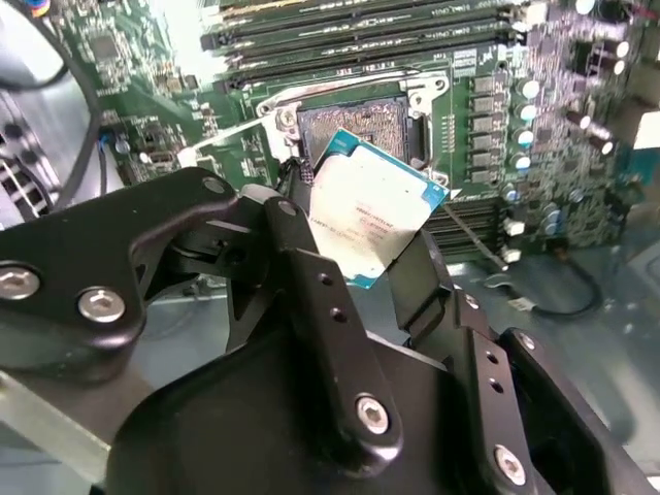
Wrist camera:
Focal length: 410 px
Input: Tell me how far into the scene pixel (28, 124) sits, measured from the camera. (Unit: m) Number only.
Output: 0.246
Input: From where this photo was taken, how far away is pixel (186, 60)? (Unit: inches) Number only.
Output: 8.3
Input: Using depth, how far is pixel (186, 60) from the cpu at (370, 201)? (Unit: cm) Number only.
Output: 13.5
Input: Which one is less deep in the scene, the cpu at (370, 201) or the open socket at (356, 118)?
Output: cpu
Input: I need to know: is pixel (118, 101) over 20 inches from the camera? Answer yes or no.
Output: no
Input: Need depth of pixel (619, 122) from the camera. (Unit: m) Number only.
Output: 0.215
